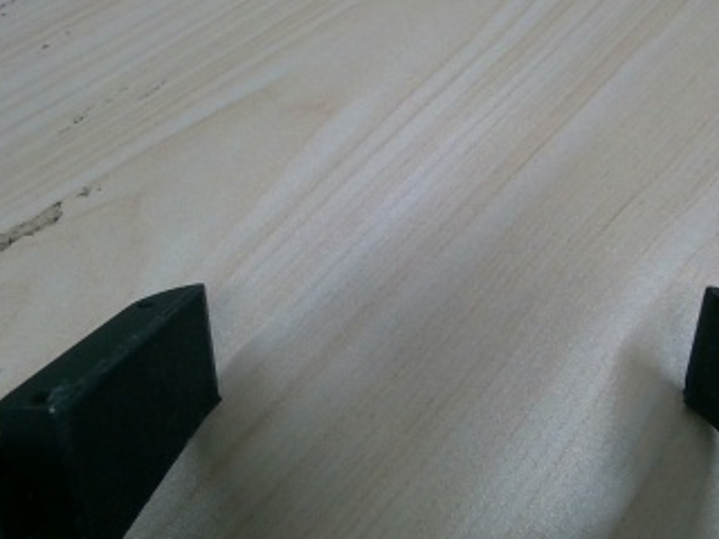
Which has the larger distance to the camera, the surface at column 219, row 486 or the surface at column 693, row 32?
the surface at column 693, row 32

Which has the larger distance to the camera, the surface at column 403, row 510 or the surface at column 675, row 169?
the surface at column 675, row 169

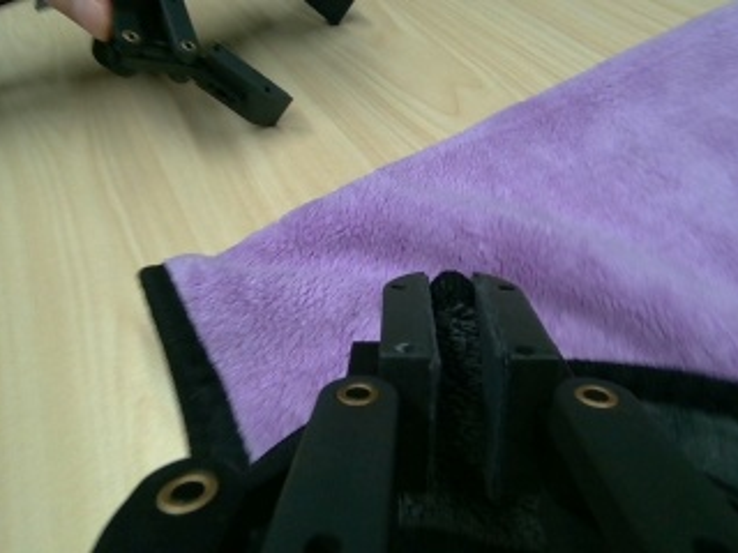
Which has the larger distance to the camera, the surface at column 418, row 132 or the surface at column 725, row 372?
the surface at column 418, row 132

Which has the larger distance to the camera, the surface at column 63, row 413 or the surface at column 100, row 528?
the surface at column 63, row 413

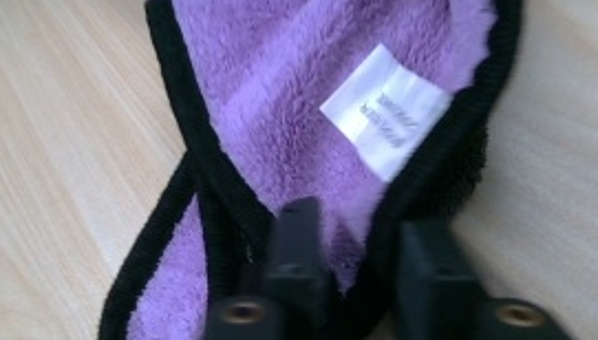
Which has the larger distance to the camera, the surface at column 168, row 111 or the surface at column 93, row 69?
the surface at column 93, row 69

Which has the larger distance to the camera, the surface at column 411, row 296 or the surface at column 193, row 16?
the surface at column 193, row 16

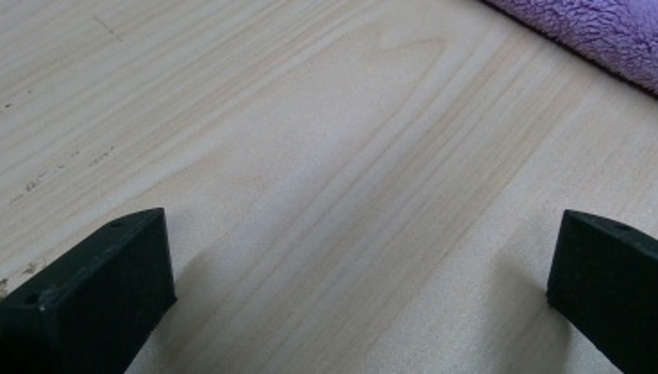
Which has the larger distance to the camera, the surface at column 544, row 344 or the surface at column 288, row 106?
the surface at column 288, row 106

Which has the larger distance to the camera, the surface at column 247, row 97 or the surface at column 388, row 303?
the surface at column 247, row 97

